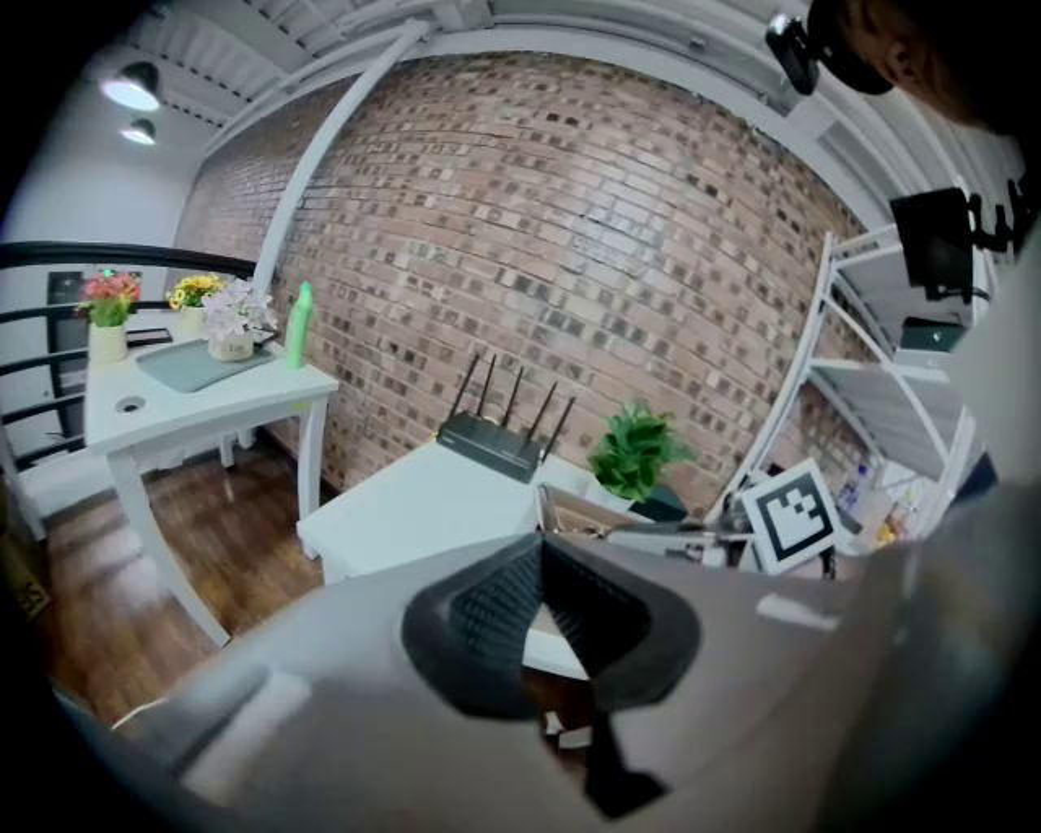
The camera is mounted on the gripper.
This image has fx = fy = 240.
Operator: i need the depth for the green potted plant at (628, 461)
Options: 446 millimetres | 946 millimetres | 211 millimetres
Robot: 446 millimetres
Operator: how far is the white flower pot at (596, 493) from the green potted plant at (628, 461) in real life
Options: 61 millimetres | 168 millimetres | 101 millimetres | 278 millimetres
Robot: 101 millimetres
